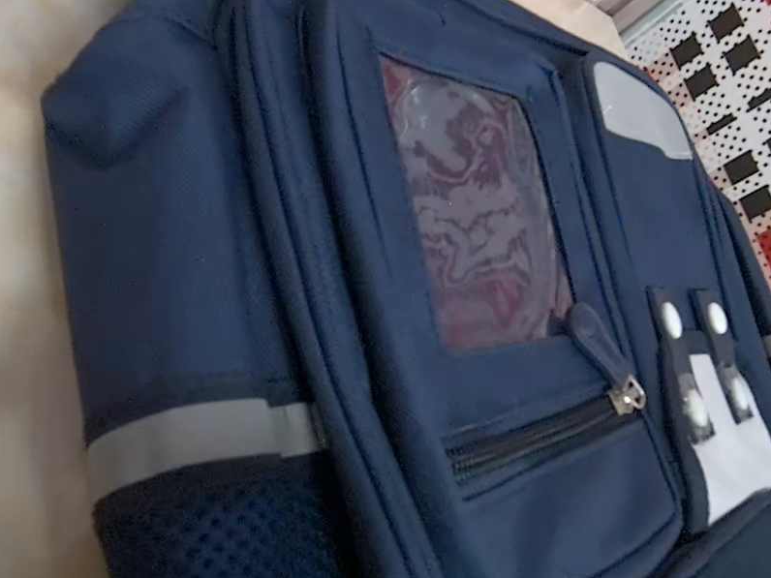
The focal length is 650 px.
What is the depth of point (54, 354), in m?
0.146
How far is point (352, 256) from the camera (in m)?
0.149
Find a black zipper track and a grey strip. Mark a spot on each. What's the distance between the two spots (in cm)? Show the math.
Black zipper track: pixel (535, 442), depth ~ 17.7 cm
Grey strip: pixel (193, 435), depth ~ 12.4 cm
Difference across the image ~ 8.1 cm
Depth difference = 17.7 - 12.4 = 5.3 cm
Total distance = sqrt(difference across the image**2 + depth difference**2) = sqrt(8.1**2 + 5.3**2) = 9.7 cm
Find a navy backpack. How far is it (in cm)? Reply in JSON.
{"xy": [457, 442], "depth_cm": 15.2}
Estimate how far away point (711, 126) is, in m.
0.550
